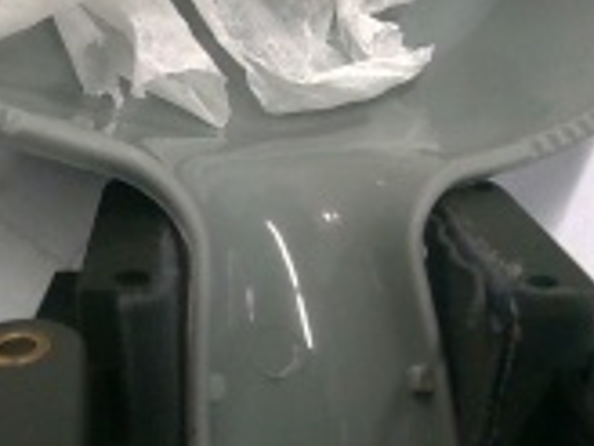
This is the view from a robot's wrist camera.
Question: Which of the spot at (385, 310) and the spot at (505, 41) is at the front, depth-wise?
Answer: spot at (385, 310)

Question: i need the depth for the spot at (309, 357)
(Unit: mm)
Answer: 90

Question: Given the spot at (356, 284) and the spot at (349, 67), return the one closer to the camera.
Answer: spot at (356, 284)

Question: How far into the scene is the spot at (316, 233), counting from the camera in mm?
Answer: 98

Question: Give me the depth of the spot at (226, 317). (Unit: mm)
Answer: 92

